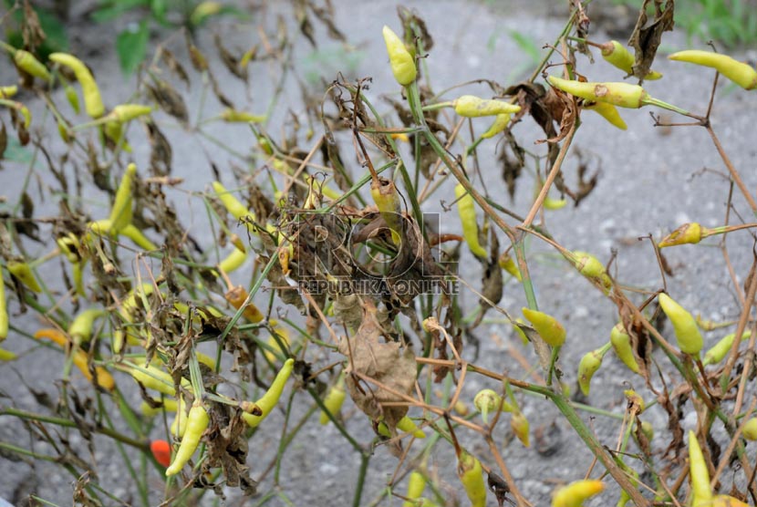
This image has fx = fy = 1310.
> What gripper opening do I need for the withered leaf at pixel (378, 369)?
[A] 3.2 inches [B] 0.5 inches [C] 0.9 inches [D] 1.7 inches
C
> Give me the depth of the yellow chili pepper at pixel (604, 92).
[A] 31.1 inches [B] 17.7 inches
B
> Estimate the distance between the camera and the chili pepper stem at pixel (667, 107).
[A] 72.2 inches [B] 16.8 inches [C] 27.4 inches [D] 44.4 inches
B
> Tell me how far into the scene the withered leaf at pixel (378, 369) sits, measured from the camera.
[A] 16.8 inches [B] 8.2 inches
A
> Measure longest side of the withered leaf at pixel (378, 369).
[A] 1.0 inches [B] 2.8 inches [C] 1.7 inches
C
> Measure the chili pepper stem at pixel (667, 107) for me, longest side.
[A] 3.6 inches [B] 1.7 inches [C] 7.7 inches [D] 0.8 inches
D
